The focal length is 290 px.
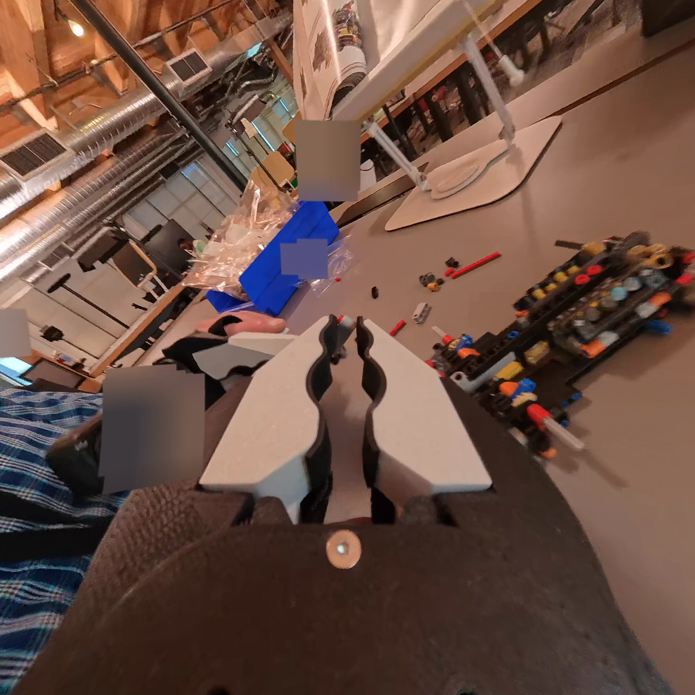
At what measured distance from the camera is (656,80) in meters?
0.298

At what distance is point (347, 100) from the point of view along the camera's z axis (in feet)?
1.204

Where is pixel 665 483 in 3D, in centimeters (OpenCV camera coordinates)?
(13.4, 5.7, 12.3)

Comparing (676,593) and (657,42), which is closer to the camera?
(676,593)

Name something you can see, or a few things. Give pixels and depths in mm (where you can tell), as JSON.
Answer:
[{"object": "white stand", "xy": [489, 180], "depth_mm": 380}, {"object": "long red axle", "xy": [476, 265], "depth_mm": 287}, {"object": "short red pin", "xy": [396, 327], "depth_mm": 302}, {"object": "blue bin", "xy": [289, 263]}, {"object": "grey connector", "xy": [422, 312], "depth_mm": 293}]

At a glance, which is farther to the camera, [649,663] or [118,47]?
[118,47]

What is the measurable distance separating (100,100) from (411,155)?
5.454 metres

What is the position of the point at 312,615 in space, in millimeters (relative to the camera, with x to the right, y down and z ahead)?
(-5, 39, 42)

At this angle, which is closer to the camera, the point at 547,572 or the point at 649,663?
the point at 547,572

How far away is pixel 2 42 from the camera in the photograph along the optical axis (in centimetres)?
293.4

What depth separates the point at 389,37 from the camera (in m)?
0.326

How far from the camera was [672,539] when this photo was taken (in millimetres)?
113

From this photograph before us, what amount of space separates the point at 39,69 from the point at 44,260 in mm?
3004

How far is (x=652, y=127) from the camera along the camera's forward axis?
10.23 inches

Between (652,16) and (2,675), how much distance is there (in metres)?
0.766

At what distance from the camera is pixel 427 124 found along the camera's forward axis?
384.5cm

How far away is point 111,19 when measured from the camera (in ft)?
11.566

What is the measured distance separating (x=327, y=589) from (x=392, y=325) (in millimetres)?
284
